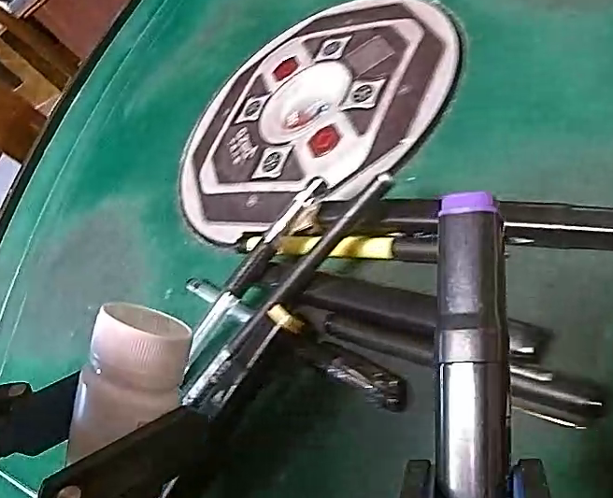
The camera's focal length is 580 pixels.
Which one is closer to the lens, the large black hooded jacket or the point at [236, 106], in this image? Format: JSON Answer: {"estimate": null}
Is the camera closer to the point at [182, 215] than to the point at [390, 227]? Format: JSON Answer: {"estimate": false}
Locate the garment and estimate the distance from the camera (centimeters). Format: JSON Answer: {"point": null, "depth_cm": null}
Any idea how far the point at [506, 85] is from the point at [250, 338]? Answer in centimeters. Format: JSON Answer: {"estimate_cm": 16.7}
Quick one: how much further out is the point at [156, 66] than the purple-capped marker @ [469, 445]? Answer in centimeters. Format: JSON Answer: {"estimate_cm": 40.9}
